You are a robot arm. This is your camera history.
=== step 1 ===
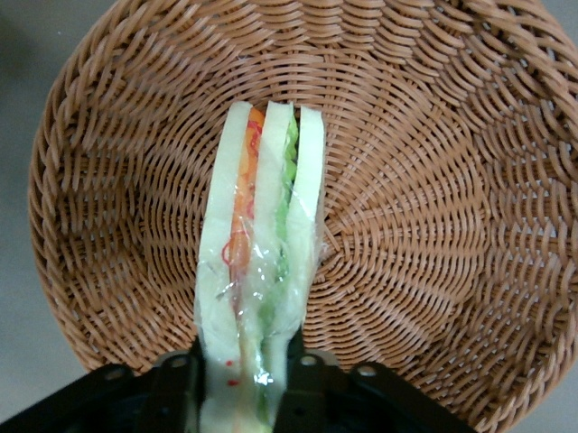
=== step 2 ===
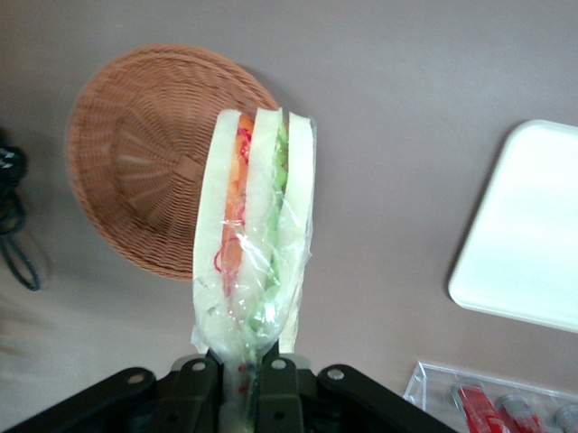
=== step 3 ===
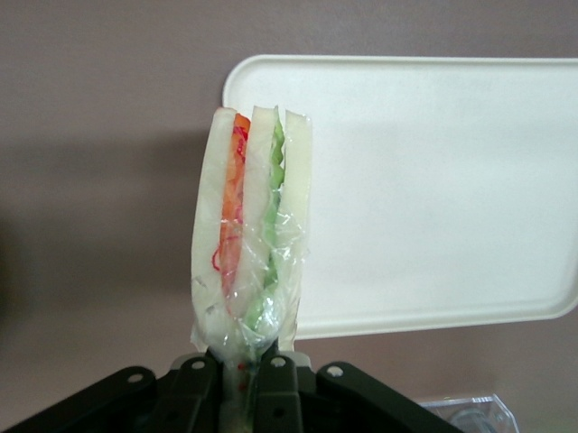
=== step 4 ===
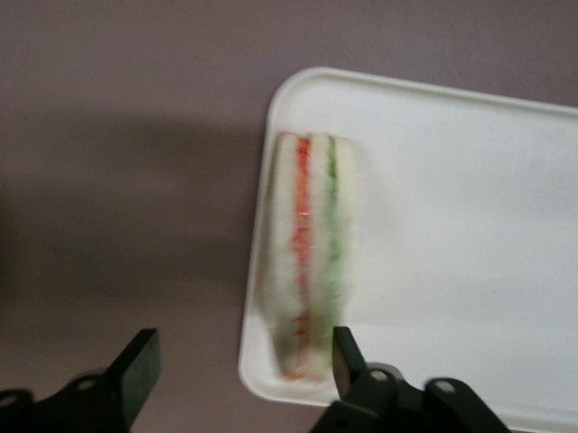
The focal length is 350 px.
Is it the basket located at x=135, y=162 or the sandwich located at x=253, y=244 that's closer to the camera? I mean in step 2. sandwich
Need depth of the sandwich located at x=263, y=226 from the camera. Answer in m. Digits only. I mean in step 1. 0.142
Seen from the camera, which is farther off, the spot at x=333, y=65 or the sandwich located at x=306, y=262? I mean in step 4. spot at x=333, y=65
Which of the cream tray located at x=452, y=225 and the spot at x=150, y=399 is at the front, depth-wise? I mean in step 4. cream tray located at x=452, y=225
